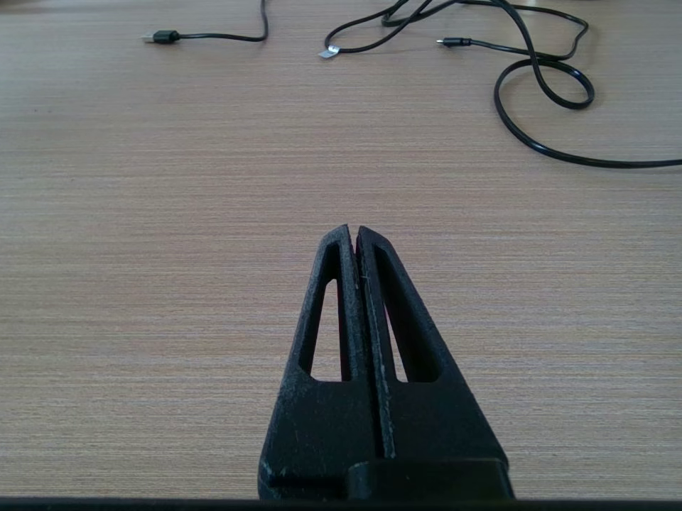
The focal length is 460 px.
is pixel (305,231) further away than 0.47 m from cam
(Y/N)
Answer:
N
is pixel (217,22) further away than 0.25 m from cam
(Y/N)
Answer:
Y
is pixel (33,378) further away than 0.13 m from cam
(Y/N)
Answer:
Y
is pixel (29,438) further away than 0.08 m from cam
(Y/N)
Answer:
Y
